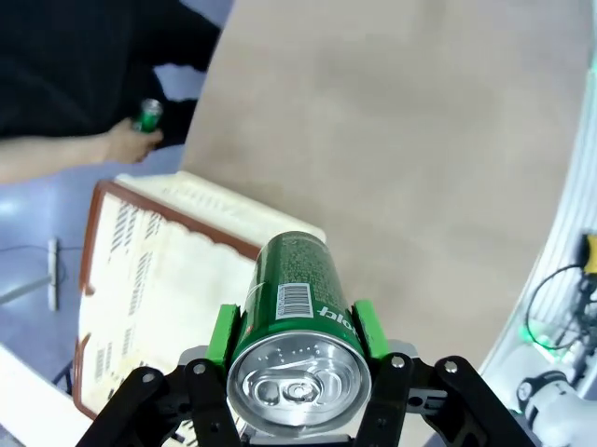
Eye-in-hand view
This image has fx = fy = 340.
Question: In three-dimensional space, how far apart are the spot at pixel column 149, row 114 and the green can at pixel column 297, row 280? Tell me briefly.
Answer: Looks like 24.5 in.

Question: How far is the spot at pixel column 548, row 432 to the spot at pixel column 380, row 364? Tell me briefly.
Answer: 23.4 in or so.

Question: Can you tell if the green can at pixel column 297, row 280 is more than 3 in away from the camera?
Answer: yes

Question: What distance is the spot at pixel column 149, row 114 from the camera at? Tell me briefly.
Answer: 24.4 in from the camera.

Question: Please report the distance between the lens and the spot at pixel column 380, row 364. Answer in a sentence.
Answer: It's about 4.2 in away.

Question: Which sits in front relative to the camera, the spot at pixel column 548, row 432 or the spot at pixel column 562, row 327? Answer in a sentence.
Answer: The spot at pixel column 548, row 432 sits closer.

Question: what is distance of the spot at pixel column 463, row 430 to the camera
Answer in a sentence.
Answer: The camera is 3.2 in from the spot at pixel column 463, row 430.

